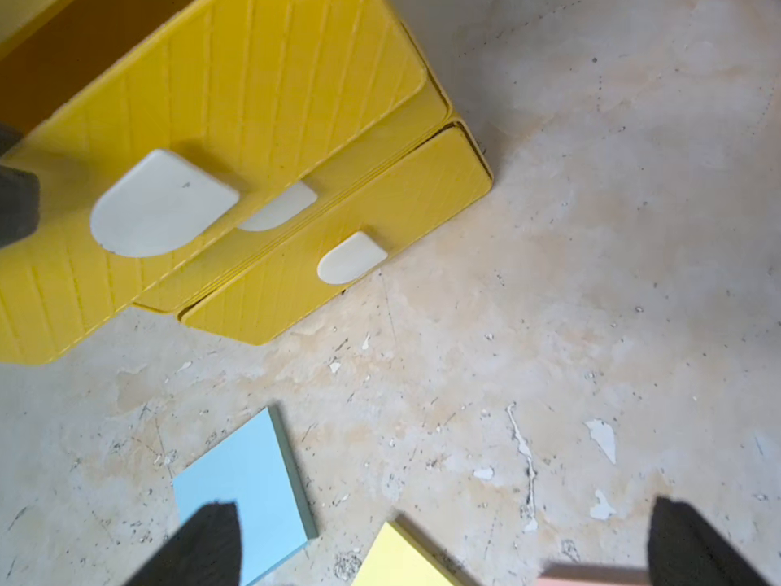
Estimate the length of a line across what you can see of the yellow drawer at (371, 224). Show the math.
True size ≈ 17.9 cm
Edges: (212, 332), (478, 152)
Size in pixels = √((478 - 212)² + (332 - 152)²) = 321 px
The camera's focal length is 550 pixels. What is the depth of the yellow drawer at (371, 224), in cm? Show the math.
Distance from the camera = focal length · true size / size in pixels = 550 · 17.9 / 321 = 30.7 cm
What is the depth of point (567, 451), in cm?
27.1
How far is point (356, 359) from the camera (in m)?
0.333
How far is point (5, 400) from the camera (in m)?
0.443
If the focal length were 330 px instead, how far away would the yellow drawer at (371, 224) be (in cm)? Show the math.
Distance from the camera = focal length · true size / size in pixels = 330 · 17.9 / 321 = 18.4 cm
